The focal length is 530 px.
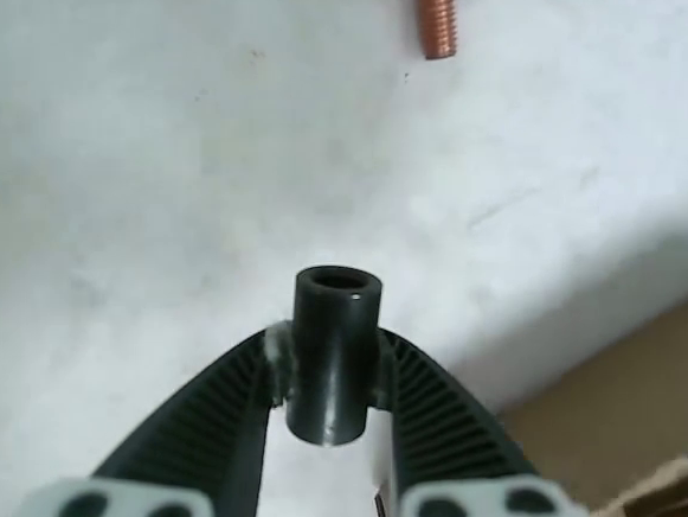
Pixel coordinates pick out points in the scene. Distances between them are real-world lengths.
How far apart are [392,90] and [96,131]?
0.083 meters

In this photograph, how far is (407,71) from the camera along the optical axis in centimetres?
15.1

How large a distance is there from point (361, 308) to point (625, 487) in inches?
3.27

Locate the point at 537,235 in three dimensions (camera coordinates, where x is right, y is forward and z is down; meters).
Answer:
(0.061, 0.169, -0.007)

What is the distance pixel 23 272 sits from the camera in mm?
157

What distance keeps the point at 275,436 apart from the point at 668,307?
139mm

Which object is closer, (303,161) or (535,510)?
(535,510)

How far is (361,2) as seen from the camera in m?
0.144

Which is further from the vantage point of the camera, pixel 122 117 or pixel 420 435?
pixel 122 117

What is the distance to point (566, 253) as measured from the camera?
0.564 ft

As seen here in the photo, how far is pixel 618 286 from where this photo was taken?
177 millimetres

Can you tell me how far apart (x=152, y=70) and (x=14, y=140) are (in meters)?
0.042

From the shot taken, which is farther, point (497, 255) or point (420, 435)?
point (497, 255)

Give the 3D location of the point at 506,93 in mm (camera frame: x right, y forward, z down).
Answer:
(47, 155, -48)

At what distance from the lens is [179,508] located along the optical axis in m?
0.074

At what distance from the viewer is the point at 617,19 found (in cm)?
15.1

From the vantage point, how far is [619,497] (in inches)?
5.25

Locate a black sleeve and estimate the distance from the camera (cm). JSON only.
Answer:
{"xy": [334, 358], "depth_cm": 11.6}
